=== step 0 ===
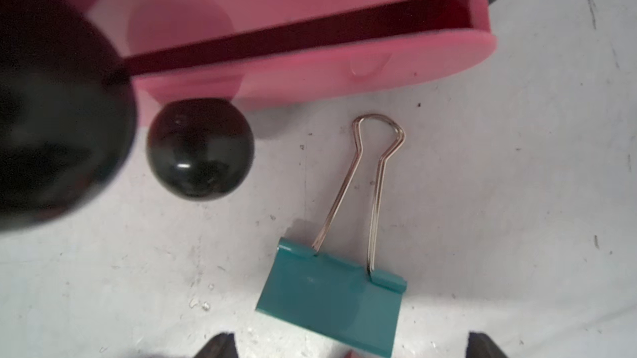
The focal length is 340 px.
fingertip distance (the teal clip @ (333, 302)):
28 millimeters
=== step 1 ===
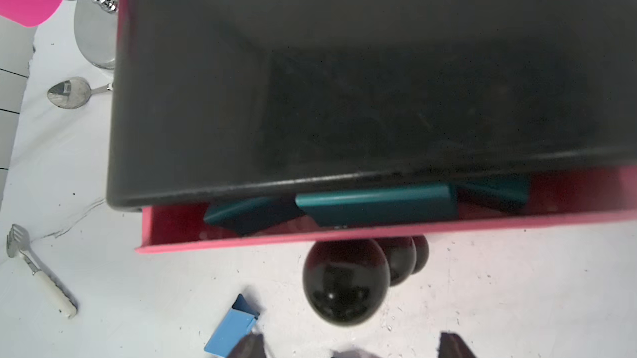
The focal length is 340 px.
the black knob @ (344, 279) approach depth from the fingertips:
21 millimeters
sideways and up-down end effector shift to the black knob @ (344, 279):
left 3 millimeters, up 6 millimeters
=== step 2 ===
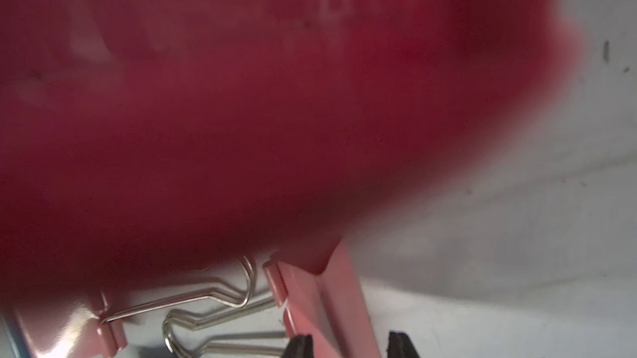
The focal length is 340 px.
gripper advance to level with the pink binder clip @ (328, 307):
12 millimeters
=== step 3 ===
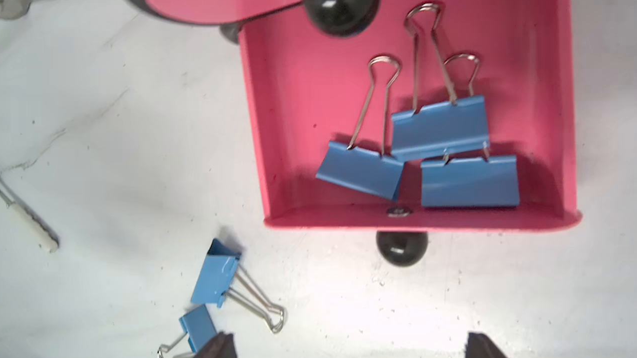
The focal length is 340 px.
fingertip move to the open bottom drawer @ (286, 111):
left 45 millimeters, up 15 millimeters, forward 151 millimeters
